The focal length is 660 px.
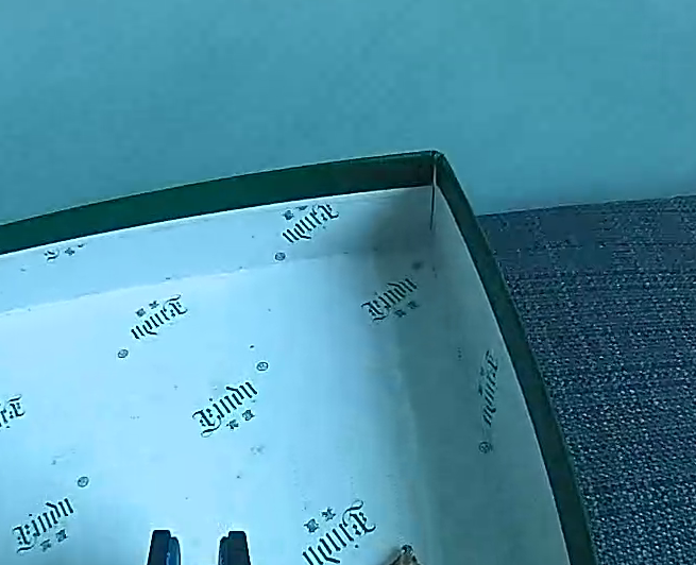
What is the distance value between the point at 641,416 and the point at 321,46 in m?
0.154

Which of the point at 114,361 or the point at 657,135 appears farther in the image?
the point at 657,135

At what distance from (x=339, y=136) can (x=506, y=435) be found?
5.27 inches

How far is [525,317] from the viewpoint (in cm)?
19.7

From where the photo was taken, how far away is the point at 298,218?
20.0 cm

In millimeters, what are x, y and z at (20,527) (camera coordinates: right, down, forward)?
(-86, 65, 149)

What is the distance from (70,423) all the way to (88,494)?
2.5 cm

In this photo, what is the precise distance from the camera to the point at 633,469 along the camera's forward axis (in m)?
0.160

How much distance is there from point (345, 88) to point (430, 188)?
0.186 feet

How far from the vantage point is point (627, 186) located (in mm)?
283

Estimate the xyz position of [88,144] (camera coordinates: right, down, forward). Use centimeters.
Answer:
(-9.2, -5.3, 22.2)

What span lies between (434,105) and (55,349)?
0.525ft

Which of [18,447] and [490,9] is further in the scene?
[490,9]

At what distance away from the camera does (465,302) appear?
0.176 metres

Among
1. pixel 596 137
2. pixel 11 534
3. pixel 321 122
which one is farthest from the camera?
pixel 596 137

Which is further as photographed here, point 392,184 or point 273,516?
point 392,184

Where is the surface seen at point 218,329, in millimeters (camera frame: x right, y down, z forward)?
(-39, 14, 193)

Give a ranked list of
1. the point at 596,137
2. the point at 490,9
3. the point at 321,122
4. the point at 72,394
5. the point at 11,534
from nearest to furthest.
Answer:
the point at 11,534
the point at 72,394
the point at 490,9
the point at 321,122
the point at 596,137

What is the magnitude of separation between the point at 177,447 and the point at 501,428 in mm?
85

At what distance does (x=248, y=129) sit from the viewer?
0.232 m

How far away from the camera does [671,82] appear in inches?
9.68

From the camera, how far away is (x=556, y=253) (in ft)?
0.708

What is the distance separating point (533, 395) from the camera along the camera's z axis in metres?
0.139
